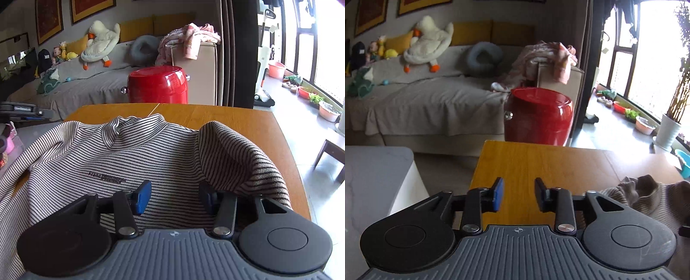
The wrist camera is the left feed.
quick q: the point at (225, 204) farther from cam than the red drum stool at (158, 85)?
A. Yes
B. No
B
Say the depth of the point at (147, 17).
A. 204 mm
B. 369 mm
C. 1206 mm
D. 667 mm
C
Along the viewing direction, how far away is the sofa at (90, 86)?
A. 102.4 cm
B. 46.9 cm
A
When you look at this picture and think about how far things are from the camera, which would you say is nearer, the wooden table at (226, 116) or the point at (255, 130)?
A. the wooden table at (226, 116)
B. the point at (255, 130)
B
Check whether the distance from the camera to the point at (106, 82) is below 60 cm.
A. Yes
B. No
B
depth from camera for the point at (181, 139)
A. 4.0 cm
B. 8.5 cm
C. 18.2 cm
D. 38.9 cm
C
